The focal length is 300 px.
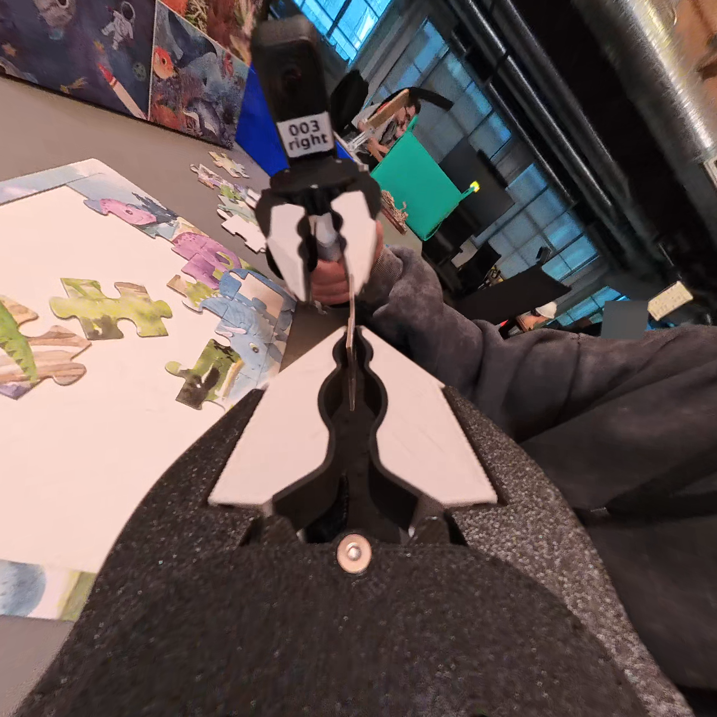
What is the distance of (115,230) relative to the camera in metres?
0.236

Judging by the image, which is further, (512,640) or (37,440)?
(37,440)

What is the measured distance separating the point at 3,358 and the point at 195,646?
0.185 m

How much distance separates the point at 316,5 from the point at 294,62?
7186 mm

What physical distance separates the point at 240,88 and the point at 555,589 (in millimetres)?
624

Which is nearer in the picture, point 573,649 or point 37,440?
point 573,649

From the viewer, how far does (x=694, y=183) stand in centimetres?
307.0

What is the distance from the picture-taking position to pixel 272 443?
0.076 meters

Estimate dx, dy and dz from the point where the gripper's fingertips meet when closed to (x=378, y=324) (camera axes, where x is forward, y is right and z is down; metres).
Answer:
(0.253, 0.027, -0.031)

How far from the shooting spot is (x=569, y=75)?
3.937 meters

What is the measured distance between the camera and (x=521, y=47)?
4200 millimetres

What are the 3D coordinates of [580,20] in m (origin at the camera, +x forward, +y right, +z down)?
(3.357, 2.482, -3.773)

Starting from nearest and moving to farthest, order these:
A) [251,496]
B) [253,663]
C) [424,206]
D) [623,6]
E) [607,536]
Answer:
[253,663]
[251,496]
[607,536]
[424,206]
[623,6]

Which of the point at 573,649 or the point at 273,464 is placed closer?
the point at 573,649

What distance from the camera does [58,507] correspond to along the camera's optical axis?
0.423 ft

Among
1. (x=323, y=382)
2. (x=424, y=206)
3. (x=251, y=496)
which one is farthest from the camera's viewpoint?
(x=424, y=206)

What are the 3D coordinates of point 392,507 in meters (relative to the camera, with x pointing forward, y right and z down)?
(0.075, 0.008, 0.037)

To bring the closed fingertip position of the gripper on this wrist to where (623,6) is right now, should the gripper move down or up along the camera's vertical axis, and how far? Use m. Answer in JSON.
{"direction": "up", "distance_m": 2.874}

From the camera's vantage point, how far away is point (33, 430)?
13.8cm

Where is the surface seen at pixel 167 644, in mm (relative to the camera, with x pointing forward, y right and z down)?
(42, -27, 40)

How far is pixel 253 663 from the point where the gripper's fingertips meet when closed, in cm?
12.6

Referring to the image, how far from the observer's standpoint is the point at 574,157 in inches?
188.50

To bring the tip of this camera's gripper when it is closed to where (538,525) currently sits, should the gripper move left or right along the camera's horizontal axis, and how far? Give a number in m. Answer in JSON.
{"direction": "right", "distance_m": 0.036}

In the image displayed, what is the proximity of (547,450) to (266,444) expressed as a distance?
38.1 centimetres

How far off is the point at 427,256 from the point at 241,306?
3.398 metres

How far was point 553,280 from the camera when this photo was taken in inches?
48.64

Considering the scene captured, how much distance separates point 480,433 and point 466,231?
376.3 centimetres
